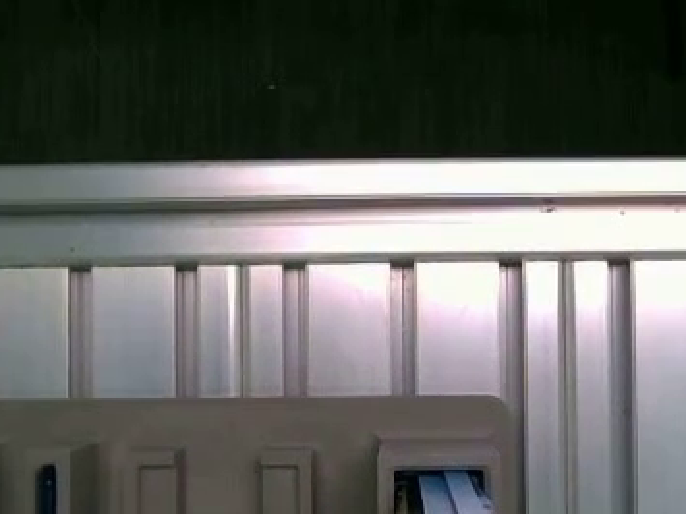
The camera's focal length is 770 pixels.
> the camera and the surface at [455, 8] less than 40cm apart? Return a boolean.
False
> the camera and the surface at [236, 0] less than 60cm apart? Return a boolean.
False
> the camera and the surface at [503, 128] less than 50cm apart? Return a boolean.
False
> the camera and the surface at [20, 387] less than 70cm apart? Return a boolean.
True
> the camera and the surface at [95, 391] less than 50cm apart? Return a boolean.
True
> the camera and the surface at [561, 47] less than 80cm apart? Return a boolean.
False
